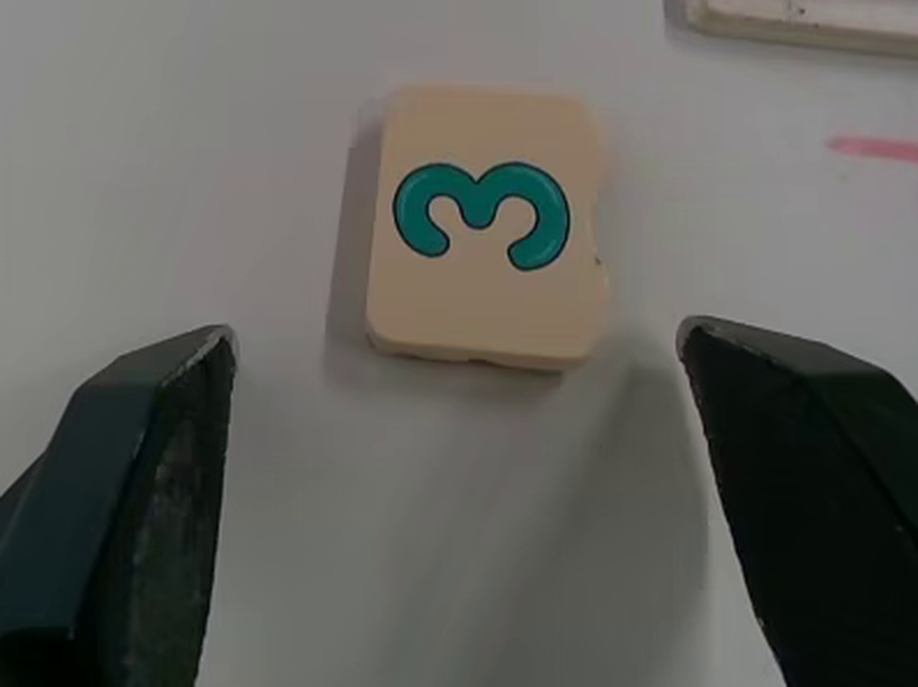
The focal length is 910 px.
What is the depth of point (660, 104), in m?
0.118
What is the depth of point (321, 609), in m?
0.093
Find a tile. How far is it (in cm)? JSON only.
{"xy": [485, 268], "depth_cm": 10.6}
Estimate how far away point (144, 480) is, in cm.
6.4
